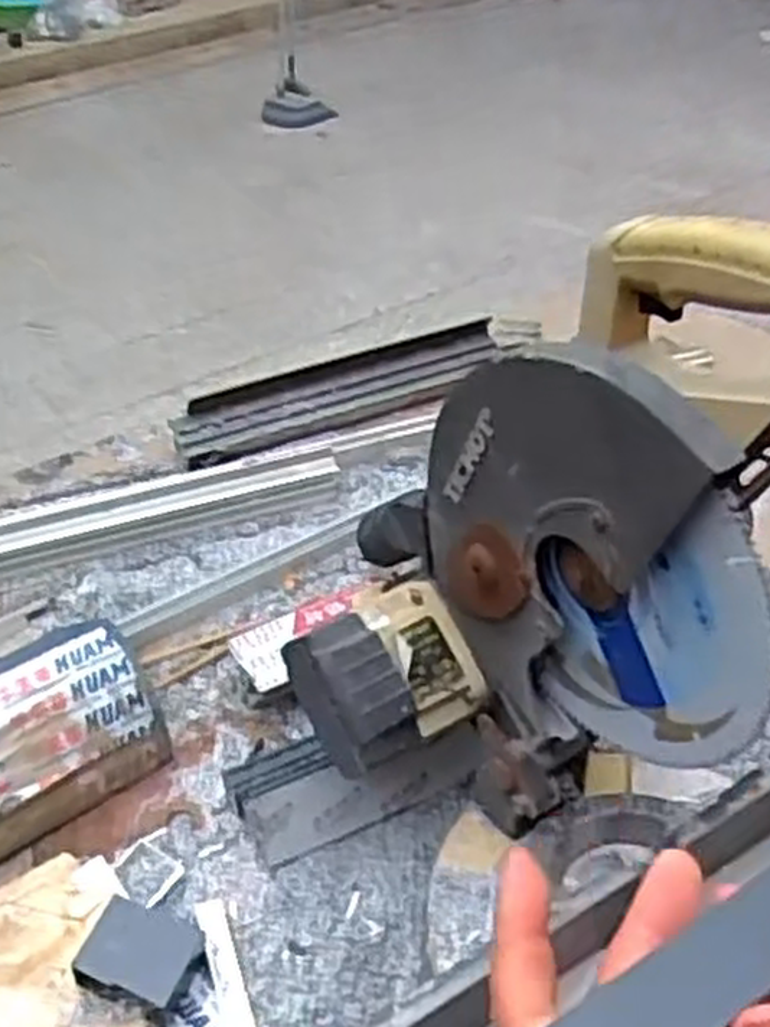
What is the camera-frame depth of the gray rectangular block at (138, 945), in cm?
78.5
